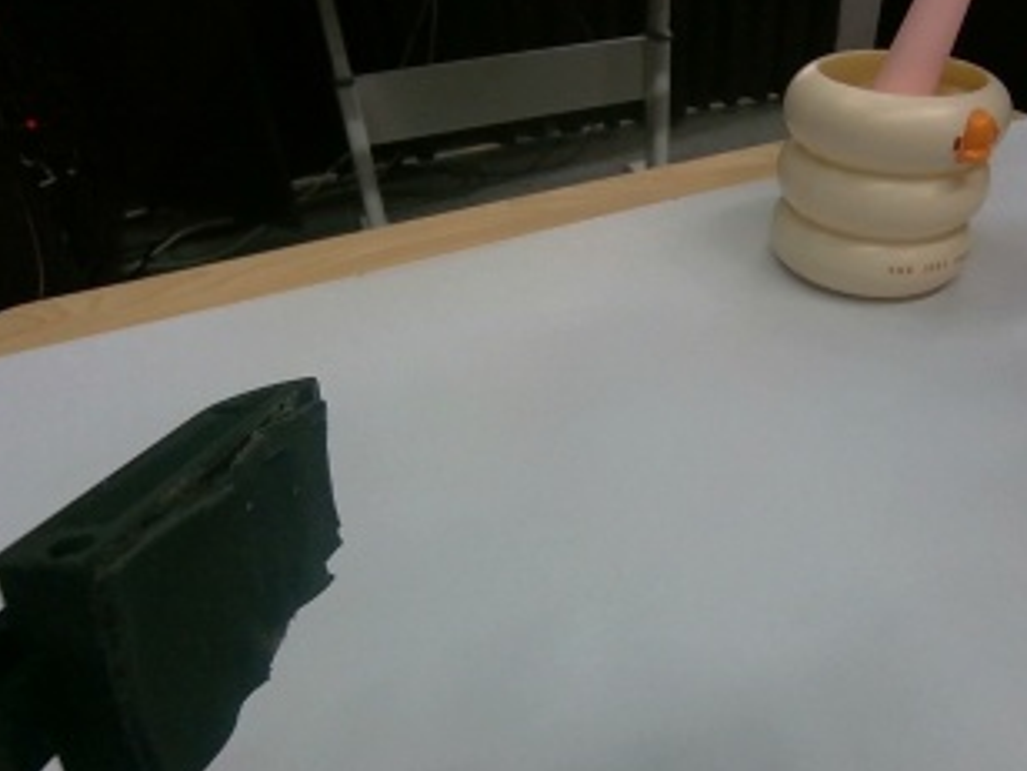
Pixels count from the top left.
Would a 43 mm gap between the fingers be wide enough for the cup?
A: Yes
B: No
B

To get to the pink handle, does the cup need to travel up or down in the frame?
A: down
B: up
B

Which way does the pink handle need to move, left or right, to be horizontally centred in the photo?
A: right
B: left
B

